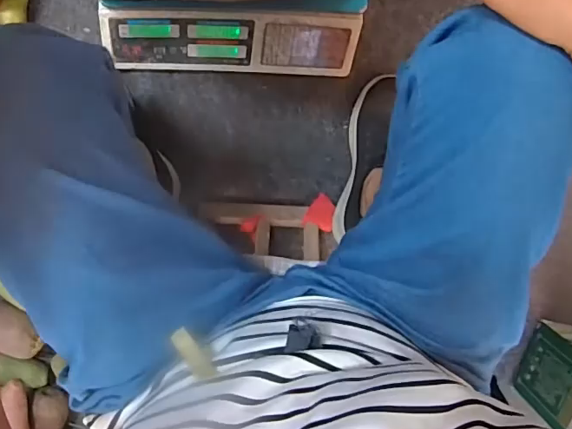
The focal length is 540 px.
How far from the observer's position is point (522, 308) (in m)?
0.408

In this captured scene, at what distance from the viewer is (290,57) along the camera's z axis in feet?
2.225

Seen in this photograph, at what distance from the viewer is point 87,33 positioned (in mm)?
666

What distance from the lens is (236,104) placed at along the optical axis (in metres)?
0.715

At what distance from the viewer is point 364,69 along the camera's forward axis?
2.396ft

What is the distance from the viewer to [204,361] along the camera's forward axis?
0.370 meters

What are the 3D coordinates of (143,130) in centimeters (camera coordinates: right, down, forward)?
(-19.4, -11.5, 70.5)

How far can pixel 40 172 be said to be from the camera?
10.98 inches

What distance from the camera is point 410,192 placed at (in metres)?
0.404

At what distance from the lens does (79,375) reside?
0.375 metres

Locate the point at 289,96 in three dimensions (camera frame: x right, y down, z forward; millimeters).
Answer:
(6, -162, 724)
